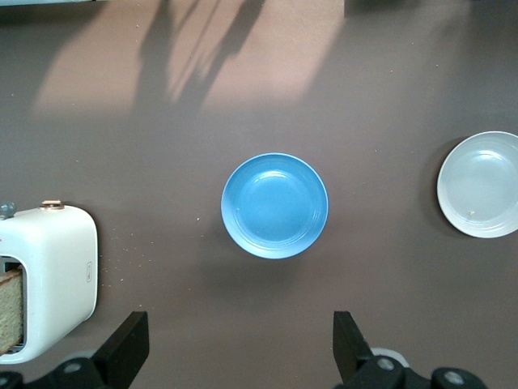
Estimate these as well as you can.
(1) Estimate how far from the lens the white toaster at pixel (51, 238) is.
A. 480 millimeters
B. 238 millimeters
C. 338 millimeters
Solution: A
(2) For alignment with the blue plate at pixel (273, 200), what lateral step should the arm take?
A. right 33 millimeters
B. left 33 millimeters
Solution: A
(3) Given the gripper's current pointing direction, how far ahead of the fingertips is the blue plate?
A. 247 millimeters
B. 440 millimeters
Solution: B
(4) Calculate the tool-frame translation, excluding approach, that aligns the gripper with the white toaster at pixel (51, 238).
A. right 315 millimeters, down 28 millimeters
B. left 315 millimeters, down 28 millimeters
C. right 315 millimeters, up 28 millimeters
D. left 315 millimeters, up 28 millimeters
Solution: B
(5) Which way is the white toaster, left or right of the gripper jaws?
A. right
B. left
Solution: B
